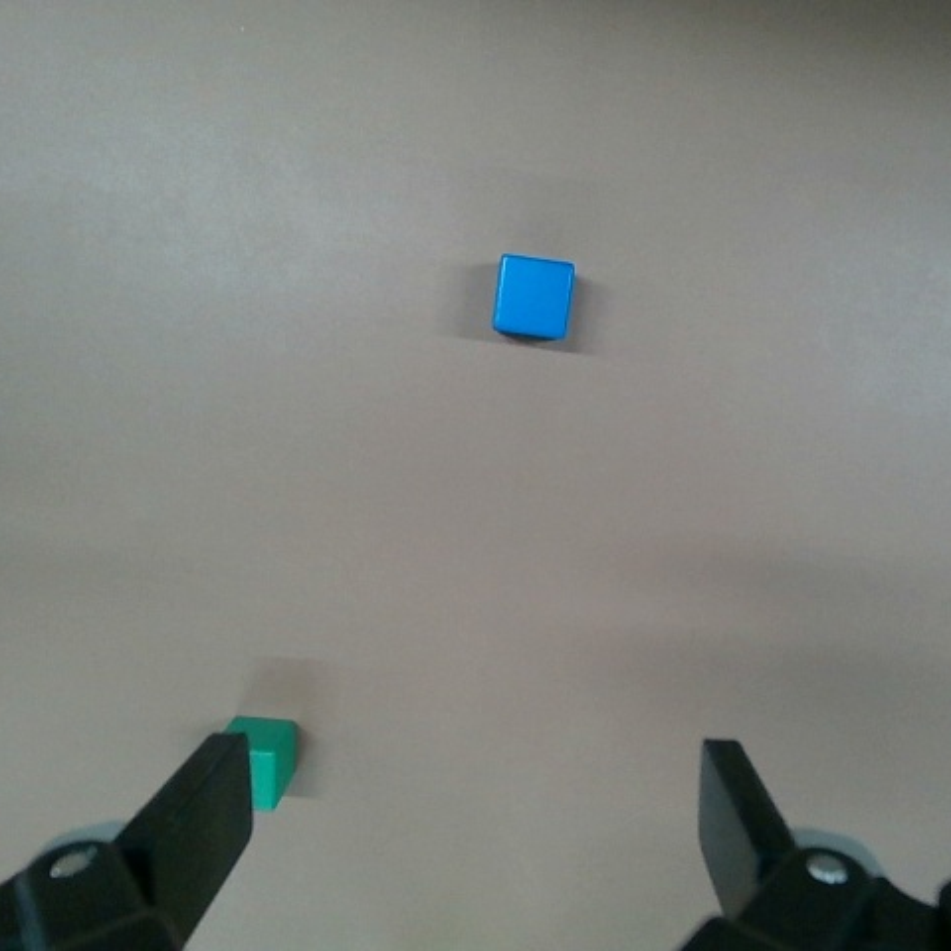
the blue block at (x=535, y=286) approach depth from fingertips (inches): 14.2
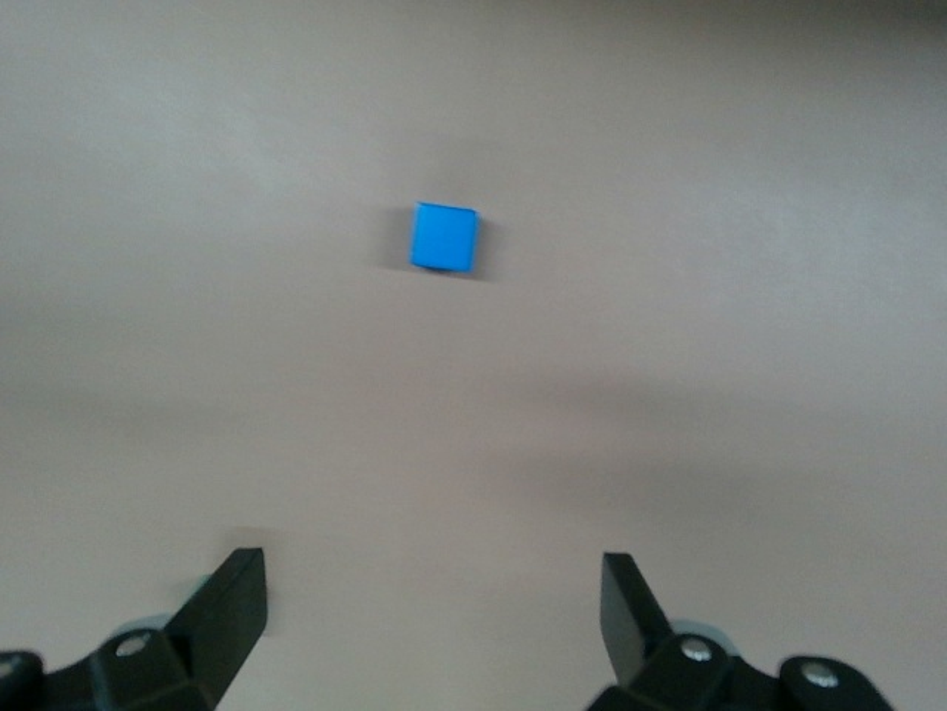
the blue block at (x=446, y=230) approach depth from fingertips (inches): 12.2
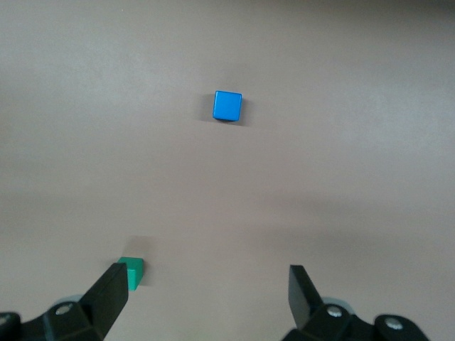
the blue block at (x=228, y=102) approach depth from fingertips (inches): 14.2
